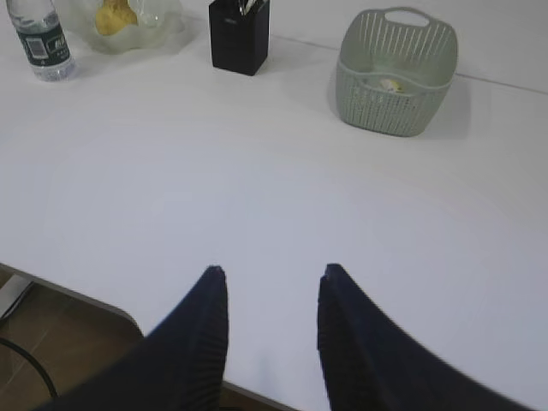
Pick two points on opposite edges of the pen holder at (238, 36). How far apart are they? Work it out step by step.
True size: about 9.3 cm
Opposite edges: (211, 37), (268, 37)
Size in the image = 268 - 211 = 57 px
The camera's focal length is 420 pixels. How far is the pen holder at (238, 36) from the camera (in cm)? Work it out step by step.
Depth = focal length * true size / size in the image = 420 * 9.3 / 57 = 68.5 cm
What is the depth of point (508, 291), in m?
0.426
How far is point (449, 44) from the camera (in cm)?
63.0
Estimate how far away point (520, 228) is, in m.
0.482
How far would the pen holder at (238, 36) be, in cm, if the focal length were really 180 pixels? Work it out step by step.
Depth = focal length * true size / size in the image = 180 * 9.3 / 57 = 29.4 cm
